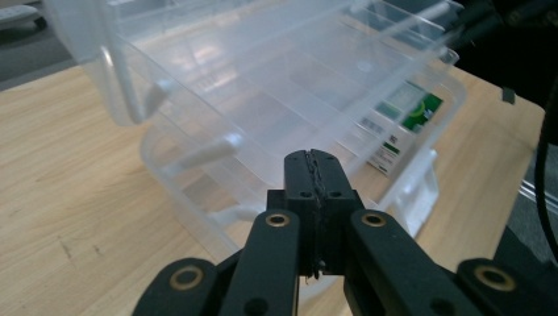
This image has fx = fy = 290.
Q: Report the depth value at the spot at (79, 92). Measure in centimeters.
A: 39.9 centimeters.
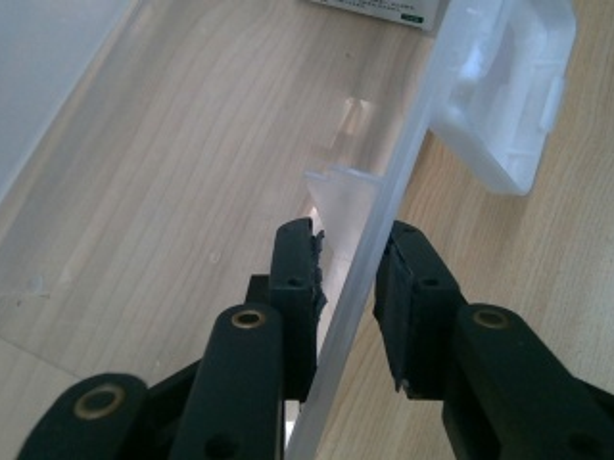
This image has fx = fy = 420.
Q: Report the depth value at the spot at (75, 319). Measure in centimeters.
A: 19.3 centimeters.
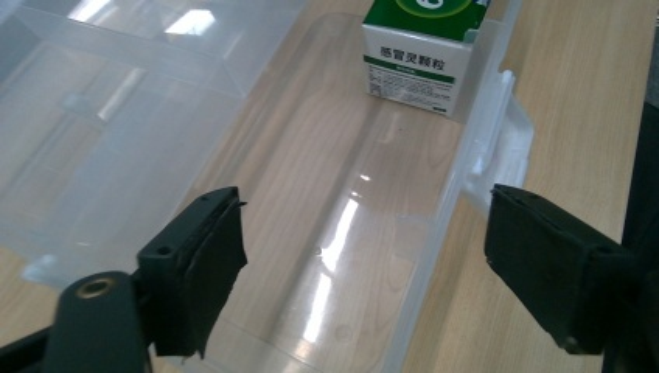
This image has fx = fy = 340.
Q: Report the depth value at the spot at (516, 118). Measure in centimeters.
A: 20.1 centimeters.
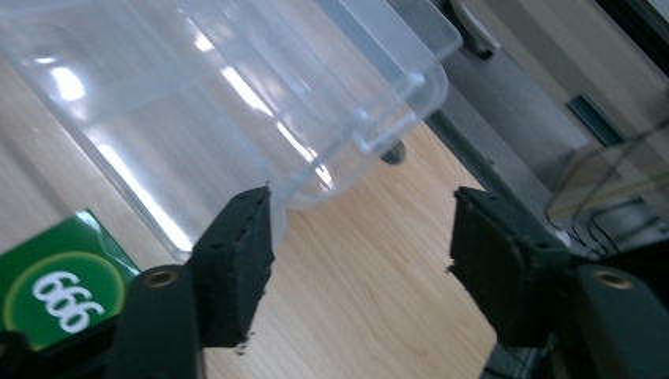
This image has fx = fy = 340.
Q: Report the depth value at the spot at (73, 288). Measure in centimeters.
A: 19.0 centimeters.
